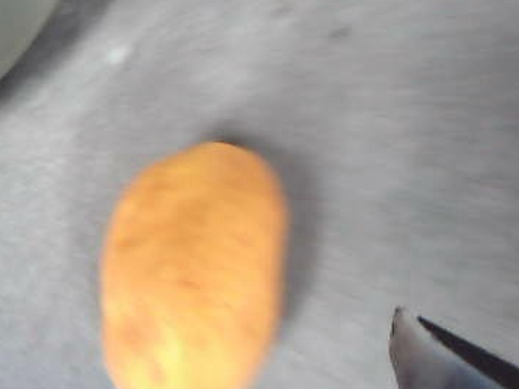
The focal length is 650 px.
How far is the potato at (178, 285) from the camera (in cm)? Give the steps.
True size ~ 6.1 cm
Edge pixels: (100, 280), (282, 293)
Size in the image = sqrt((282 - 100)**2 + (293 - 280)**2) = 182 px
Depth = focal length * true size / size in the image = 650 * 6.1 / 182 = 21.8 cm
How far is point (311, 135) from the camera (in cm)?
25.0
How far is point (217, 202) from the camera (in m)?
0.212
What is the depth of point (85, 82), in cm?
26.3
